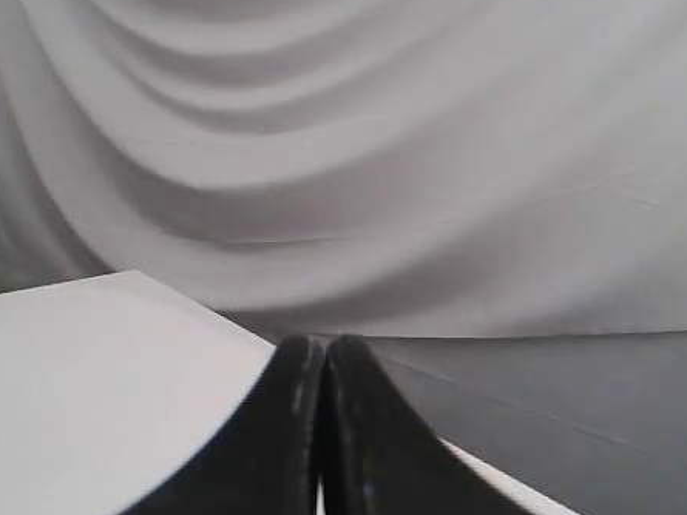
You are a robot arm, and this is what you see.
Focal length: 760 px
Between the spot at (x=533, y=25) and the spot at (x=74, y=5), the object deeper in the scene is the spot at (x=74, y=5).
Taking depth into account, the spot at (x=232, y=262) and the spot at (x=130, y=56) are 1.3 feet apart.
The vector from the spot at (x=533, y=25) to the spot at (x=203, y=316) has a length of 2.1 feet.
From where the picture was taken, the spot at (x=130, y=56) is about 4.2 feet away.
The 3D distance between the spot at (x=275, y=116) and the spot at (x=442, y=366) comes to 1.8 feet.
